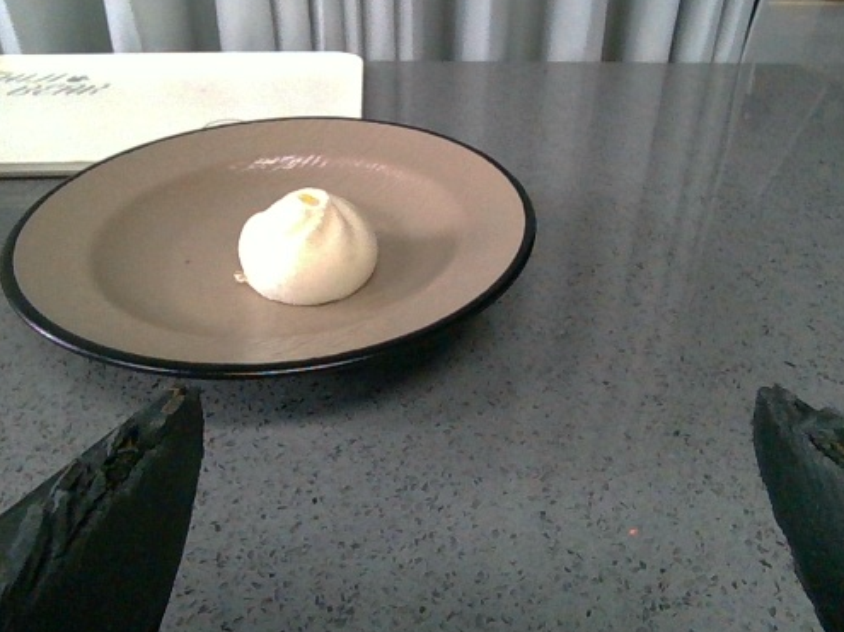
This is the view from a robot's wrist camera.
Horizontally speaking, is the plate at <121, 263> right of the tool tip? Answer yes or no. no
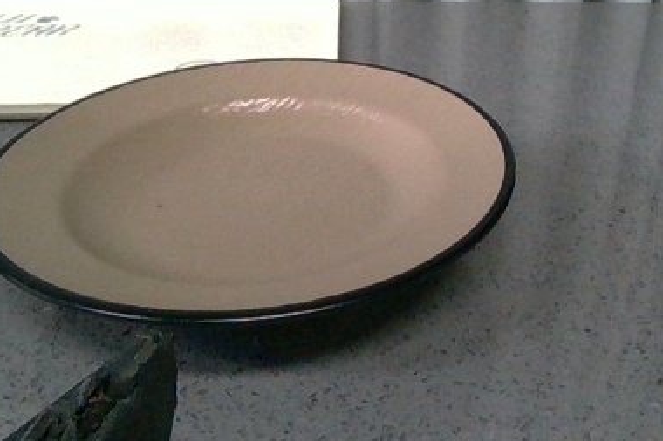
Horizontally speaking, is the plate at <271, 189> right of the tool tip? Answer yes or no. no
